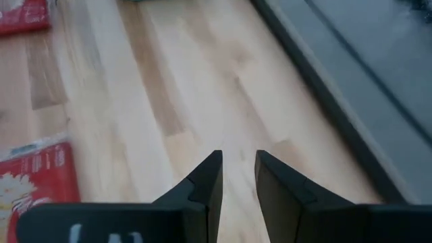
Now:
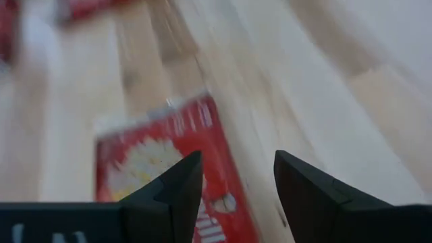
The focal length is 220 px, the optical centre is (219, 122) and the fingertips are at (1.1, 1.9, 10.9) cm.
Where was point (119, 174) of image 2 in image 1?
out of view
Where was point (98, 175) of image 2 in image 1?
out of view
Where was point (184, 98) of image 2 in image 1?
[47, 139]
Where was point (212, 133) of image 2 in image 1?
[63, 172]
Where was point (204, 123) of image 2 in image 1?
[57, 163]
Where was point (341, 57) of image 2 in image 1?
[165, 121]
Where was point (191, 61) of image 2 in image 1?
[59, 109]
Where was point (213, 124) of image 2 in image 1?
[65, 165]
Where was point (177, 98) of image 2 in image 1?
[41, 138]
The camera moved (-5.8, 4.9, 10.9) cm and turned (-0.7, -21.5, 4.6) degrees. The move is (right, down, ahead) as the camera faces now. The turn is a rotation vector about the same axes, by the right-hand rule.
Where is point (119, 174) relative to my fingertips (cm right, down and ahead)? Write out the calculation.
In image 1: out of view, so can't triangulate
Estimated depth ~ 16.1 cm
Right of the camera = (x - centre x) * depth / focal length = (119 - 219) * 16.1 / 220 = -7.3 cm
Down from the camera = (y - centre y) * depth / focal length = (174 - 122) * 16.1 / 220 = 3.8 cm
Offset = (right, down, depth) - fingertips = (-7.3, 3.8, 16.1) - (1.1, 1.9, 10.9) = (-8.4, 1.9, 5.2) cm
If I closed now, would that point be between the fingertips? no
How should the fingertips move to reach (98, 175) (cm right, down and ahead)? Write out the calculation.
In image 1: out of view, so can't triangulate
Estimated depth ~ 16.6 cm
Right of the camera = (x - centre x) * depth / focal length = (98 - 219) * 16.6 / 220 = -9.1 cm
Down from the camera = (y - centre y) * depth / focal length = (175 - 122) * 16.6 / 220 = 4.0 cm
Offset = (right, down, depth) - fingertips = (-9.1, 4.0, 16.6) - (1.1, 1.9, 10.9) = (-10.2, 2.1, 5.7) cm
If I closed now, would that point be between the fingertips? no
